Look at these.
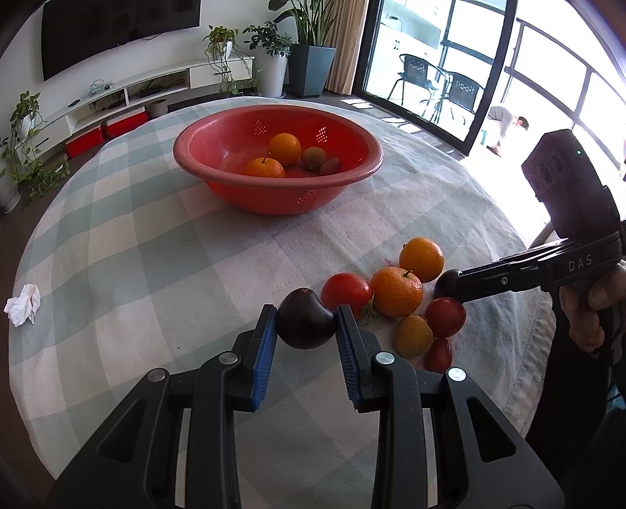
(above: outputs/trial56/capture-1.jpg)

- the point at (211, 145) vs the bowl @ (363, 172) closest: the bowl @ (363, 172)
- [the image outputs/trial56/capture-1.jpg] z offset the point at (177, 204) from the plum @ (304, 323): 10 centimetres
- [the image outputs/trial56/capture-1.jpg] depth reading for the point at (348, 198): 24 centimetres
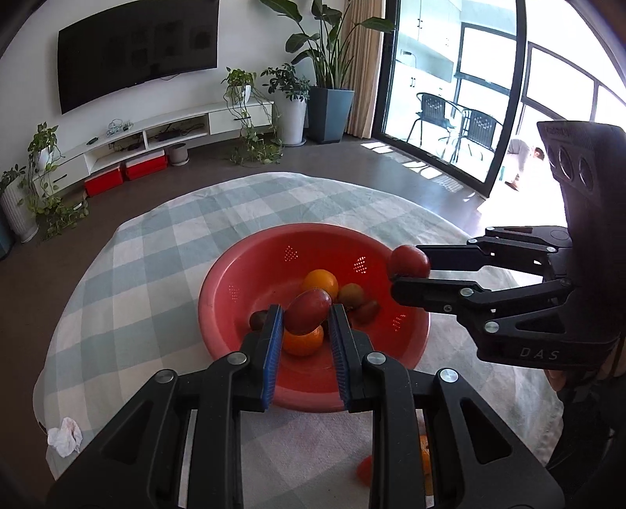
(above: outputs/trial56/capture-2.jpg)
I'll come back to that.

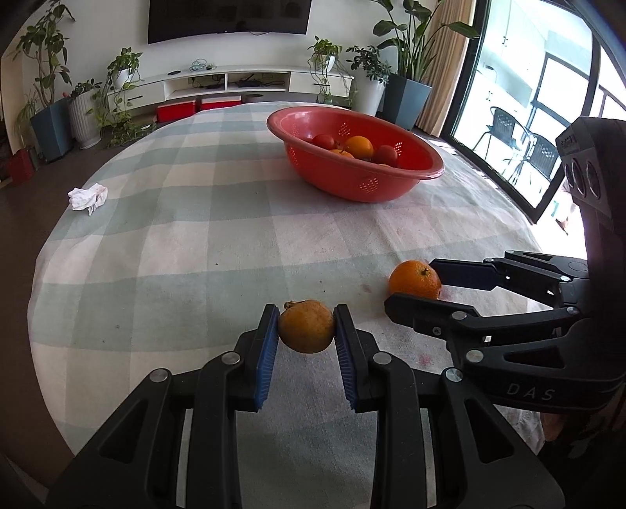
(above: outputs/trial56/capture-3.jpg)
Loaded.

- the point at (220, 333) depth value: 13 centimetres
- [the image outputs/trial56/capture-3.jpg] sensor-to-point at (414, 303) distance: 12 centimetres
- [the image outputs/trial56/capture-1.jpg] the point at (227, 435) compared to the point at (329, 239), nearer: the point at (227, 435)
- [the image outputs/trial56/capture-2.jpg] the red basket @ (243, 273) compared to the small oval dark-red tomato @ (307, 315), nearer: the small oval dark-red tomato
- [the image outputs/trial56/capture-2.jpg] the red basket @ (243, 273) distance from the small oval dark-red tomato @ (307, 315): 14 centimetres
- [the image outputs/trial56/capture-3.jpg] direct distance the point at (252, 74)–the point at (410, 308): 223 centimetres
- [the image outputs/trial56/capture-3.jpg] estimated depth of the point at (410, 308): 12 centimetres
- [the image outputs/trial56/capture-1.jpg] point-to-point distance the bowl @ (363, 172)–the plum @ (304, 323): 12 centimetres
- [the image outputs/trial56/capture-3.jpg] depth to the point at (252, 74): 164 centimetres
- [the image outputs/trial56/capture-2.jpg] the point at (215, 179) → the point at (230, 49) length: 118 centimetres
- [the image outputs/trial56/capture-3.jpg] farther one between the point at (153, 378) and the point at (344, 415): the point at (344, 415)
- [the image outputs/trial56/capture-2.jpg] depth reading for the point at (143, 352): 19 centimetres
